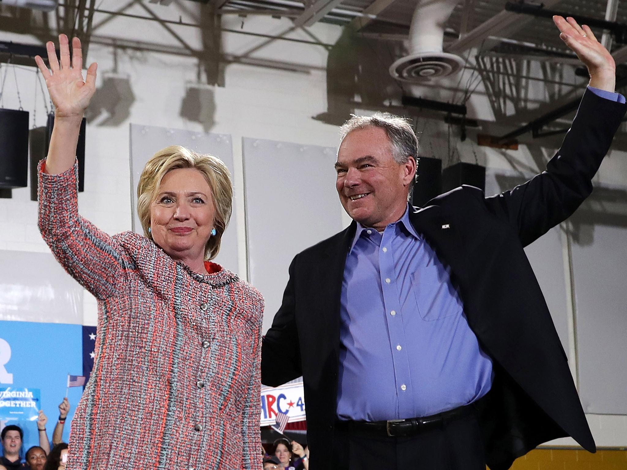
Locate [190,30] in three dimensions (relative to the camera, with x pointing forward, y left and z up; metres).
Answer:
(8.13, 1.25, 2.08)

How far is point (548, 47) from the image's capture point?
9391 millimetres

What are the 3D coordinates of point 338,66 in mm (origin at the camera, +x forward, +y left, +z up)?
(8773, -270, 1850)

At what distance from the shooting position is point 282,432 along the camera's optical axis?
7.25m

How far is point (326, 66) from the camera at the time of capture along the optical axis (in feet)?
28.6

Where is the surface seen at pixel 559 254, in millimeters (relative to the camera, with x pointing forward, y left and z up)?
(9203, -2823, -223)

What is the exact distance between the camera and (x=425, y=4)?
7.51 metres

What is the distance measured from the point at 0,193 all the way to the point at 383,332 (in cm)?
556

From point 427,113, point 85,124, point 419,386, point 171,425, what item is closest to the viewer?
point 171,425

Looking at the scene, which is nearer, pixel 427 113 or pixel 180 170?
pixel 180 170

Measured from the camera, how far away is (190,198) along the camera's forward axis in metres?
1.95

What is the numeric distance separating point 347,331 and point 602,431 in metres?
7.40

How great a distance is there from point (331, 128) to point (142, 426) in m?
7.01

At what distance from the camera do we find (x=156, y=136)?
757 centimetres

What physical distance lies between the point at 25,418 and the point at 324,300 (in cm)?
482

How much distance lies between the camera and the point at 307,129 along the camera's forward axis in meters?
8.42

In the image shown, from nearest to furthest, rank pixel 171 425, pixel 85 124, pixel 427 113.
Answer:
pixel 171 425 < pixel 85 124 < pixel 427 113

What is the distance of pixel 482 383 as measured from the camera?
2287 mm

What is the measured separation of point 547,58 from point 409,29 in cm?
167

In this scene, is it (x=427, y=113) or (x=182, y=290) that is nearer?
(x=182, y=290)

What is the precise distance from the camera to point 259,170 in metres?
7.93

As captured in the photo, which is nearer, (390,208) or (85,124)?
(390,208)

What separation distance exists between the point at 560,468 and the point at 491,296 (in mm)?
6831
